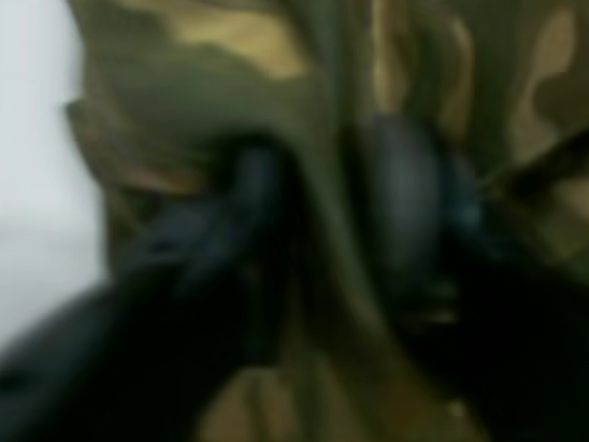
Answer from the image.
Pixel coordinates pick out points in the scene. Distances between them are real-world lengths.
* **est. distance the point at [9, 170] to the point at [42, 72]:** 3.8 cm.
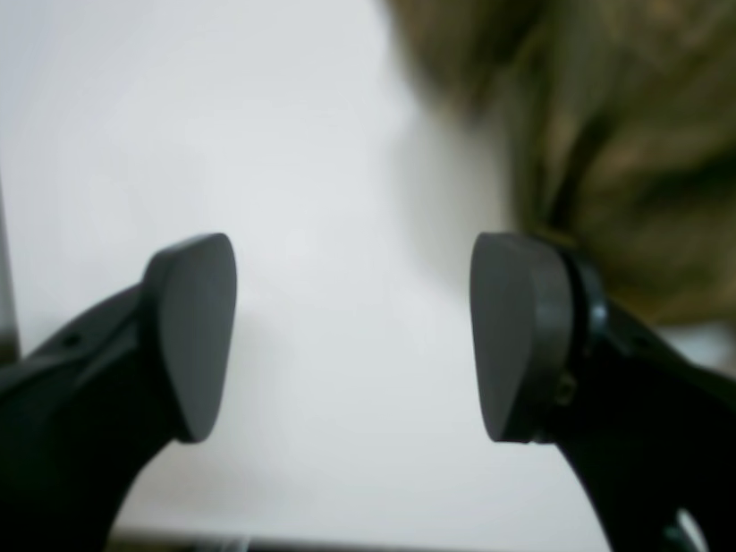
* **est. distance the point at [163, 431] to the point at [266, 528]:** 18.0 cm.
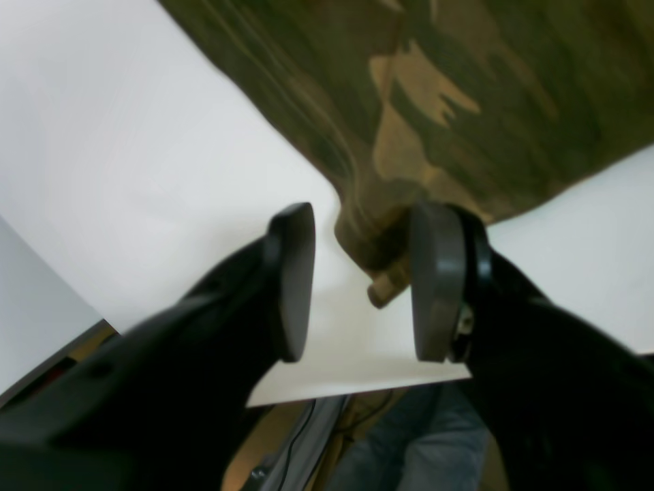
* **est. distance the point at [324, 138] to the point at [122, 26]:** 9.5 cm.
